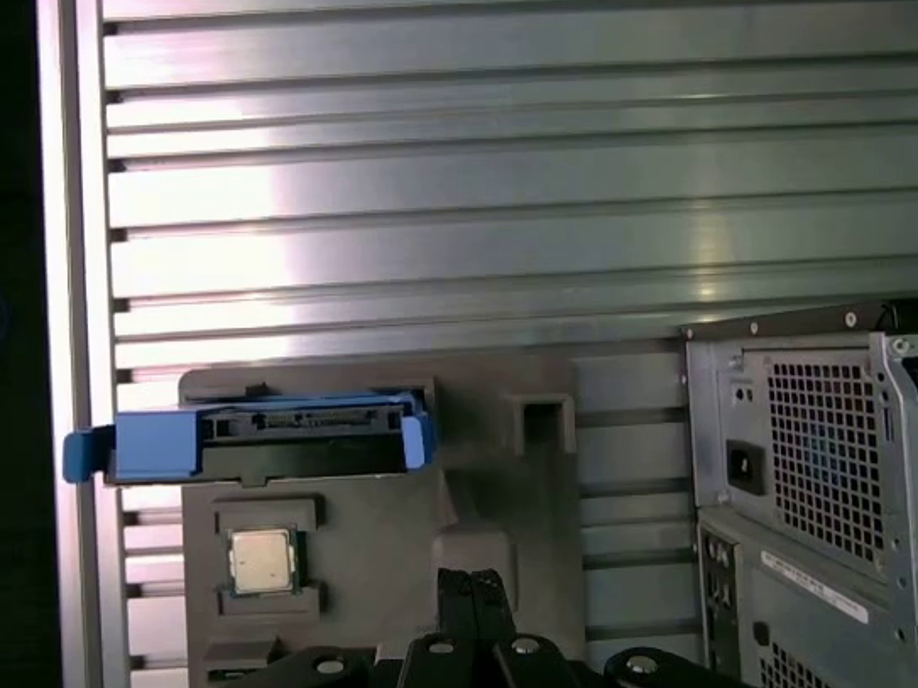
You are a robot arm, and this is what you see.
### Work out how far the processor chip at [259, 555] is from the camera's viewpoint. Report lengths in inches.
13.7 inches

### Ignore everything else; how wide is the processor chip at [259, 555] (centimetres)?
3.3 centimetres

